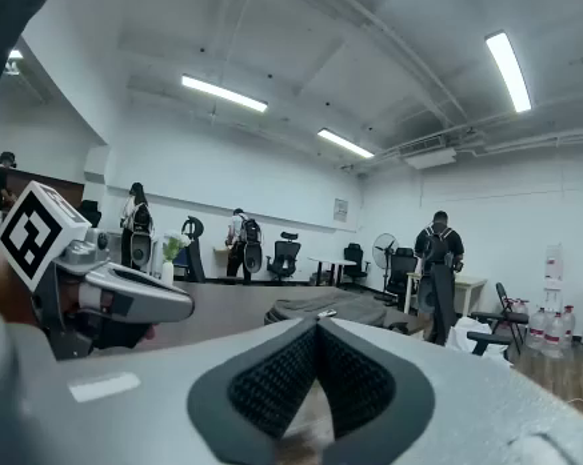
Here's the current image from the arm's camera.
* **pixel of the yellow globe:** Can't see any yellow globe.
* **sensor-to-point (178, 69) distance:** 2.4 meters.
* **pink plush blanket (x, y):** No pink plush blanket in view.
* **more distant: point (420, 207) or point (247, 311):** Point (420, 207).
